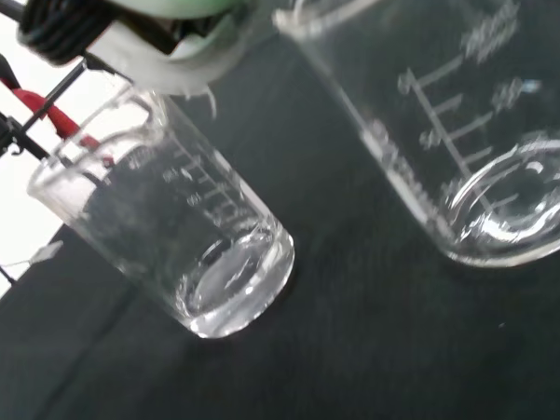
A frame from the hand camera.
- Need to know if the point at (x=356, y=140) is further from the camera than the point at (x=371, y=410). Return a boolean.
- true
- Between the point at (x=377, y=172) and the point at (x=191, y=241), which is at greater depth?
- the point at (x=377, y=172)
- depth from camera for the point at (x=86, y=397)
- 28.6cm
- Can you tell how far the point at (x=364, y=312) is from the camera?
- 20.5cm
